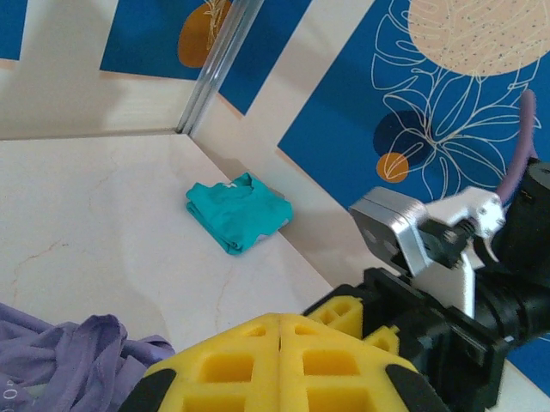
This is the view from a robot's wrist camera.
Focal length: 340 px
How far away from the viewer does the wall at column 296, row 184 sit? ~77.3 cm
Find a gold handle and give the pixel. I don't see a gold handle.
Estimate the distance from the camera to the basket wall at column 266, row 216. The camera can't see the basket wall from here.
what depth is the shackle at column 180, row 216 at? I can't see the shackle here.
